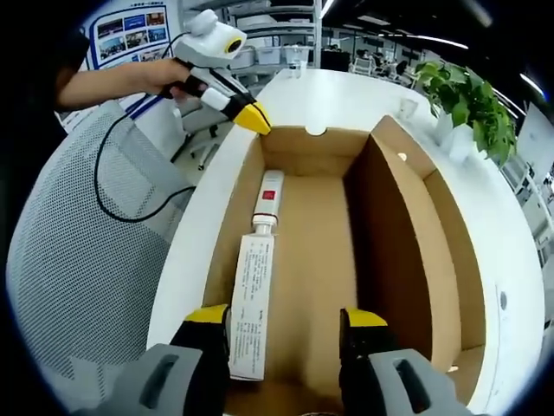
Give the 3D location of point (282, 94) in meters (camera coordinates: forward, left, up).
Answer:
(0.553, 0.008, 0.467)

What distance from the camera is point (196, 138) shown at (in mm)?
1714

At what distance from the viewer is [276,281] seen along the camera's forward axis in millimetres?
193

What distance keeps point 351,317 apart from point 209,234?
0.667ft

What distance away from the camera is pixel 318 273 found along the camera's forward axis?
0.20 metres

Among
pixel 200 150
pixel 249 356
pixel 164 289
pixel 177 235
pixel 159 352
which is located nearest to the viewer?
pixel 159 352

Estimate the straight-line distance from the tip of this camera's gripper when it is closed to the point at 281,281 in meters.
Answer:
0.07

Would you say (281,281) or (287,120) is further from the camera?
(287,120)

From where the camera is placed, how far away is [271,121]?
41.0 centimetres

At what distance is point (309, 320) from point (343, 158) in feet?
0.71

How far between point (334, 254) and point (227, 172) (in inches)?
8.74

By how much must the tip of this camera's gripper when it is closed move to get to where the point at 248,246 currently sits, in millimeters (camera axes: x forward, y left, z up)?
(21, 42, 36)

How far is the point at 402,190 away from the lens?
0.503ft

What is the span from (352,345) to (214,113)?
1.75 m

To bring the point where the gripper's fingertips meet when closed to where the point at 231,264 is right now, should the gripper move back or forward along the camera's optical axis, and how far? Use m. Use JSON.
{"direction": "forward", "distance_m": 0.026}

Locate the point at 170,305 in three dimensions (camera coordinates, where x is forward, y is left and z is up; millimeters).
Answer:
(176, 139, -101)

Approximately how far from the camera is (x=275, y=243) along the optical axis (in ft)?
0.72

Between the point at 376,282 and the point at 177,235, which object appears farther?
the point at 177,235

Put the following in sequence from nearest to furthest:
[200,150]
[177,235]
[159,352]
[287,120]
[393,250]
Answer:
[159,352]
[393,250]
[177,235]
[287,120]
[200,150]

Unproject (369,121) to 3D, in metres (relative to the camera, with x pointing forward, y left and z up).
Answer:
(0.422, -0.238, 0.285)

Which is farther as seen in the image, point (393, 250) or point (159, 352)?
point (393, 250)

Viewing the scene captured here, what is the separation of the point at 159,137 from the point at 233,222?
172.6 cm

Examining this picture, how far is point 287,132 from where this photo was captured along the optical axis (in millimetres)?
220

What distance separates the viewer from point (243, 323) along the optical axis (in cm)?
11.4

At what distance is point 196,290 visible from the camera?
0.619ft

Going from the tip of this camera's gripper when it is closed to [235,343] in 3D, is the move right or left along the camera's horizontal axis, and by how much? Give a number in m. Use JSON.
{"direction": "left", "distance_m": 0.046}

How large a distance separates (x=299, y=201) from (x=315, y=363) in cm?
20.3
